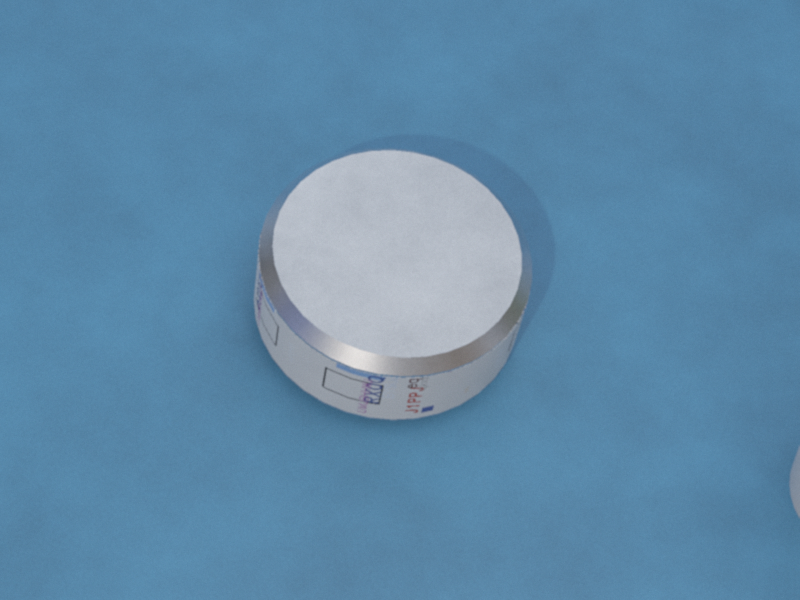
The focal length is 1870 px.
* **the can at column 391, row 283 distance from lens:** 567 millimetres
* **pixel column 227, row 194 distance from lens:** 621 millimetres
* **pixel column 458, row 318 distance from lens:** 563 millimetres
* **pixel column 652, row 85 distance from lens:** 670 millimetres
